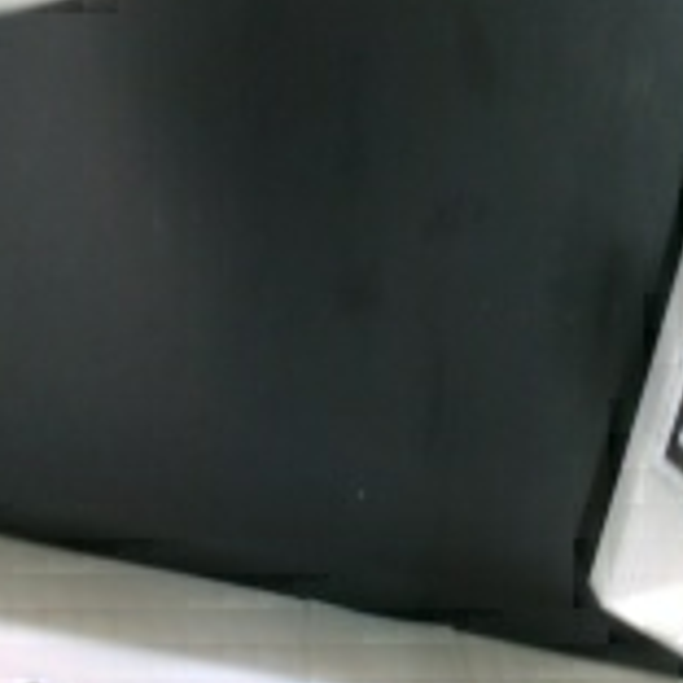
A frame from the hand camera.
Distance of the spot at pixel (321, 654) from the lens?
Measured from the camera, the spot at pixel (321, 654) is 0.220 m away.
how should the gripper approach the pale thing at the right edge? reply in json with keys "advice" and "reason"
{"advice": "move the camera to the right for a fuller view before trying to grasp it, then close gently", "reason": "most of it is cut off by the frame, so its shape and a good grip spot can't be judged yet"}
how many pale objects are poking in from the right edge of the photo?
just one
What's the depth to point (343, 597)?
The camera sees point (343, 597) at a depth of 0.237 m.
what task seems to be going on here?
it's not clear from this view, since it mostly shows a plain dark surface and no action can be seen.
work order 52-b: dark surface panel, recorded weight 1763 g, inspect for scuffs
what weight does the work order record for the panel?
1763 g
